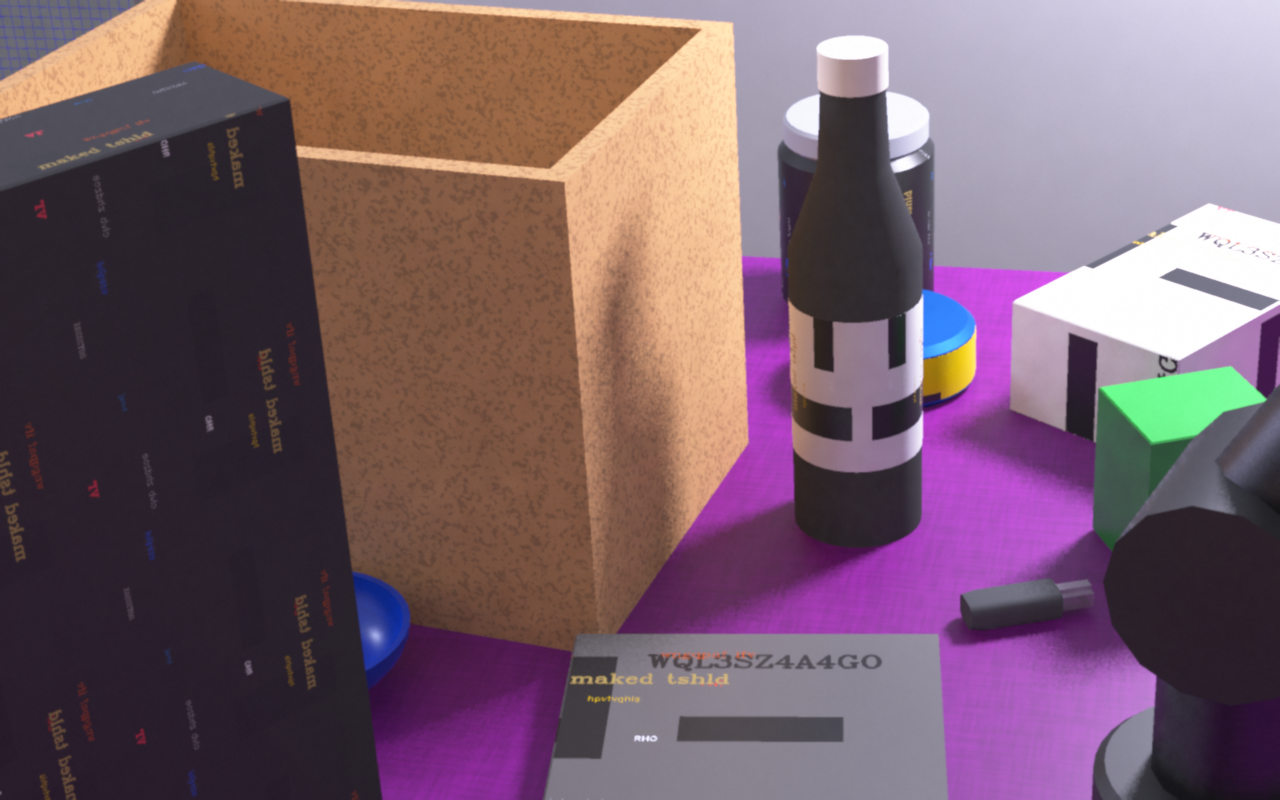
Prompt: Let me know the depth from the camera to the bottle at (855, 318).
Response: 99.3 cm

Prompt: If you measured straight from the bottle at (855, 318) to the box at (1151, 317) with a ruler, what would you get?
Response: 19.1 cm

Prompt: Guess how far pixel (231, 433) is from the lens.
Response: 72.7 cm

